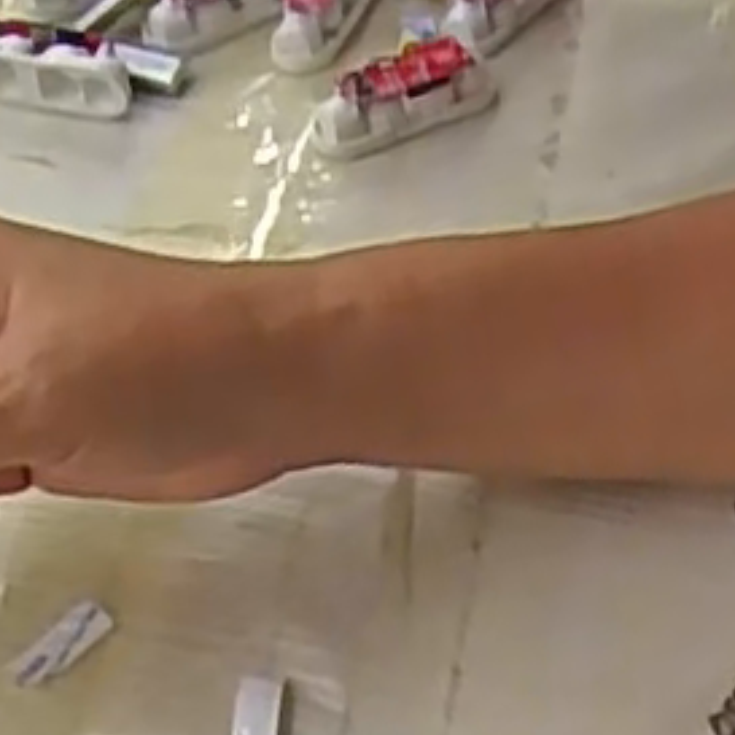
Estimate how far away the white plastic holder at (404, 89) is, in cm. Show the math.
Endpoints: (312, 129), (484, 64)
True span: about 5.8 cm
Span in the image = sqrt((484 - 312)^2 + (129 - 64)^2) = 184 px
Focal length: about 1670 px
Depth = focal length * true span / span in the image = 1670 * 5.8 / 184 = 52.6 cm
